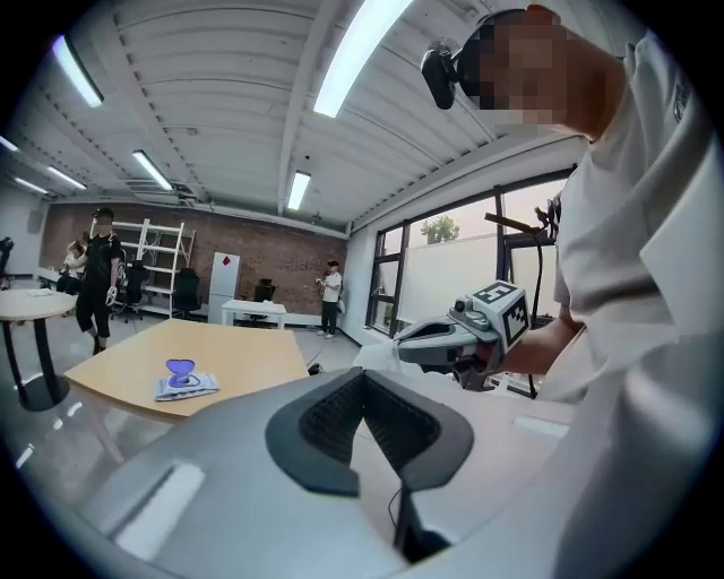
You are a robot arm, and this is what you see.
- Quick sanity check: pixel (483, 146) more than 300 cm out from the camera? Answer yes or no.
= no
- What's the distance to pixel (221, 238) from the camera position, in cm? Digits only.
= 342.2
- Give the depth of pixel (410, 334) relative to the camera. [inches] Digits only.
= 8.9
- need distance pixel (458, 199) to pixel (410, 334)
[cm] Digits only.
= 272.9
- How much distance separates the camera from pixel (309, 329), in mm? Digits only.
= 4279
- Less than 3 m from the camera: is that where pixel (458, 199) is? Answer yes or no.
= yes
